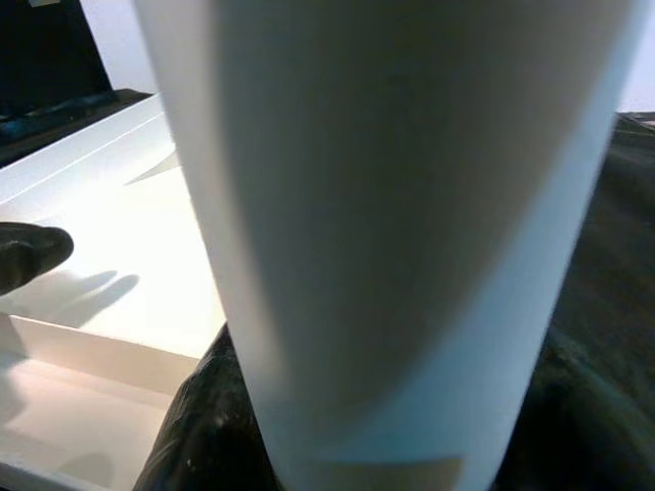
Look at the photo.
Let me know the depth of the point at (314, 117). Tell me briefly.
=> It's roughly 43 mm from the lens.
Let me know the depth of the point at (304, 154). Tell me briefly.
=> It's roughly 45 mm from the lens.
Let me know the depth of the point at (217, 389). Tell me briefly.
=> It's roughly 63 mm from the lens.
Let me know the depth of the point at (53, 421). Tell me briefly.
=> It's roughly 178 mm from the lens.
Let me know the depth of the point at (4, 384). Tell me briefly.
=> It's roughly 192 mm from the lens.
